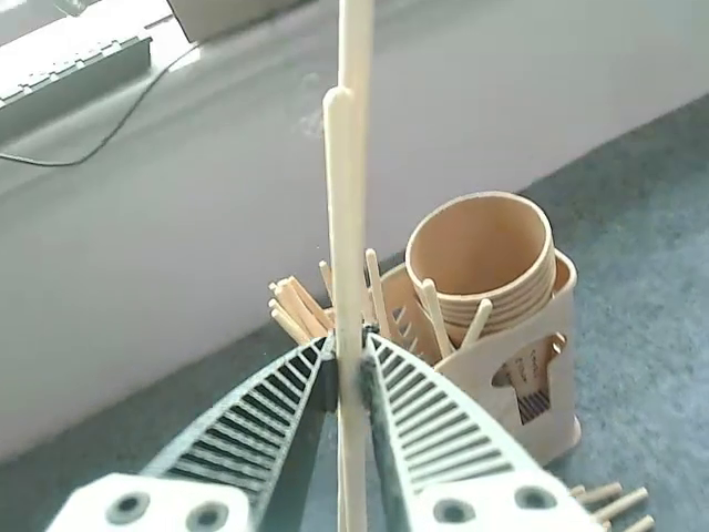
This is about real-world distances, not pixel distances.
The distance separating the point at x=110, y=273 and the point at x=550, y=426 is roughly 389 millimetres.
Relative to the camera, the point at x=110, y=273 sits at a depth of 462 millimetres.
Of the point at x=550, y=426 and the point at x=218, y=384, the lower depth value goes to the point at x=550, y=426.
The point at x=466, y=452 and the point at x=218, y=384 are 455 millimetres apart.
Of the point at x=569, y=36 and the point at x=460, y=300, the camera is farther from the point at x=569, y=36.
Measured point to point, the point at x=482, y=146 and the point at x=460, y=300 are 329 millimetres apart.
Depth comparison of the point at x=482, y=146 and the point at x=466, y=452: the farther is the point at x=482, y=146.
